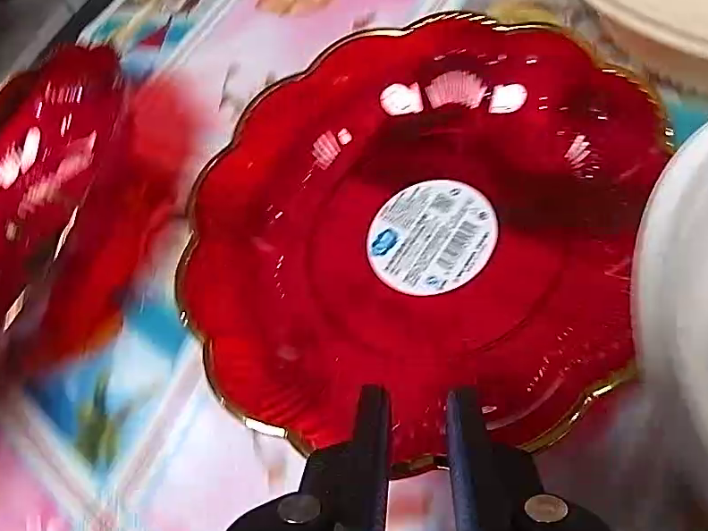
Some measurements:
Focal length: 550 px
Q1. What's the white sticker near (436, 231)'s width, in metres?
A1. 0.043 metres

